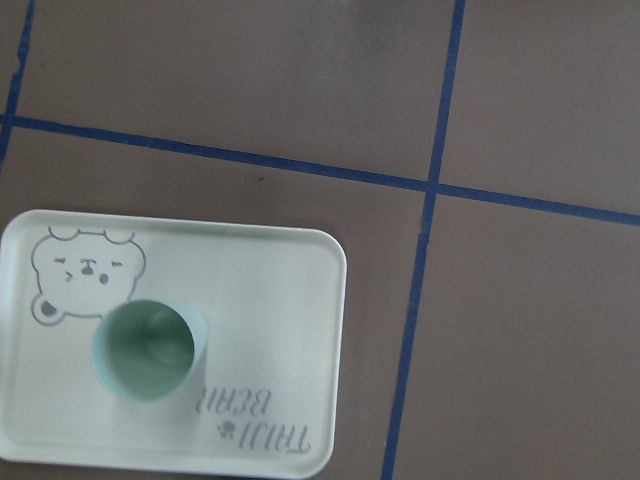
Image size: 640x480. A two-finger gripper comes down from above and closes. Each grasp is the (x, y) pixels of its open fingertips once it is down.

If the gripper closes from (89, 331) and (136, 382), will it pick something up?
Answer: No

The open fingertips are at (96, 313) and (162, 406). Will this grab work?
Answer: Yes

